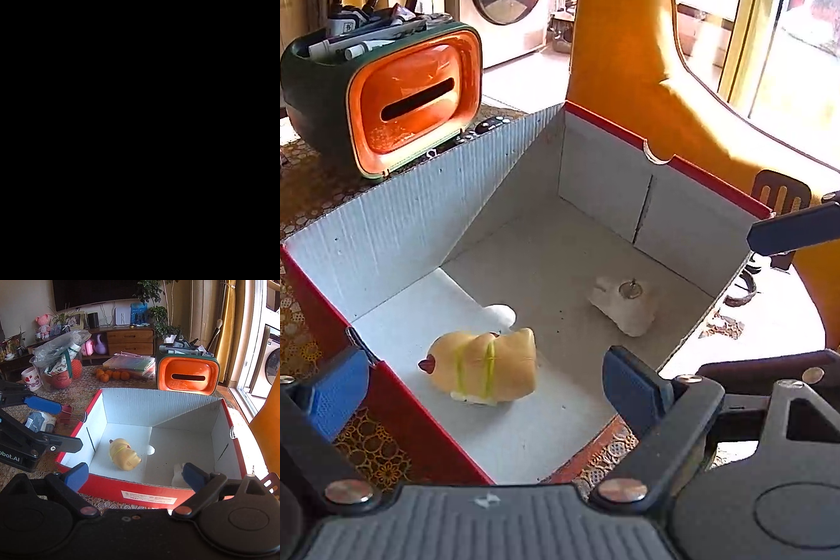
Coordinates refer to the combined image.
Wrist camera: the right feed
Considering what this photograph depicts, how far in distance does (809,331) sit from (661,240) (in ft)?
0.568

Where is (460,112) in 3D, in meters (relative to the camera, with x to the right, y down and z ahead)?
(-0.112, -0.193, 0.506)

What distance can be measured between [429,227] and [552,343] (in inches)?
5.18

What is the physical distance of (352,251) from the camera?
30.3 centimetres

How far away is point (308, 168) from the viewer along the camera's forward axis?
0.474 meters

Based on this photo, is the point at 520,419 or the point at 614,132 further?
the point at 614,132

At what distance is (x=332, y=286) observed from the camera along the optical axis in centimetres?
30.3

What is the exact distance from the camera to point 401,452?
28.3cm

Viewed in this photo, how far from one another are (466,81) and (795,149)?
56.3 cm

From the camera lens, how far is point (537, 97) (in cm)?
179.7

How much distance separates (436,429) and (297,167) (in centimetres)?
42.8

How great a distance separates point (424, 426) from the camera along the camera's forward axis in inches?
7.95

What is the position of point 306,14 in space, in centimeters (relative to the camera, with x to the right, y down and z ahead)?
(-87.0, -93.7, 127.3)

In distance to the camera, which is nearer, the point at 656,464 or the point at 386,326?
the point at 656,464

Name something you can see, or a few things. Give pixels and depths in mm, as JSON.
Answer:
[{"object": "box", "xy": [391, 225], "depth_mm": 321}]

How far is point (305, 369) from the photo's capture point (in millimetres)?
310

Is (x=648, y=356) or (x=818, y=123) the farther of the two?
(x=818, y=123)

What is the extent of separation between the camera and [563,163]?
1.466 ft
